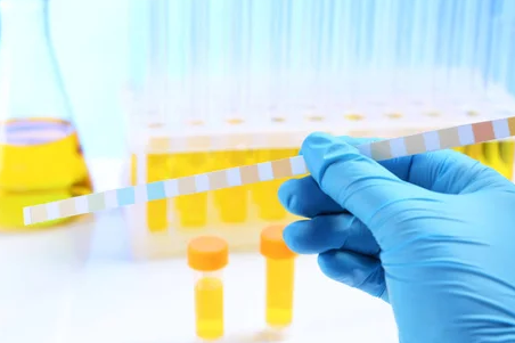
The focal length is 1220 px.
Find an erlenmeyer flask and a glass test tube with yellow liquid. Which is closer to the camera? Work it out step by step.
Erlenmeyer flask: at (24, 121), depth ≈ 84.6 cm
Glass test tube with yellow liquid: at (209, 284), depth ≈ 73.2 cm
Compare the depths: 73.2 < 84.6
Closer: glass test tube with yellow liquid
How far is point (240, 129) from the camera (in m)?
0.81
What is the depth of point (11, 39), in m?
0.84
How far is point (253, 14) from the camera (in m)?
0.83
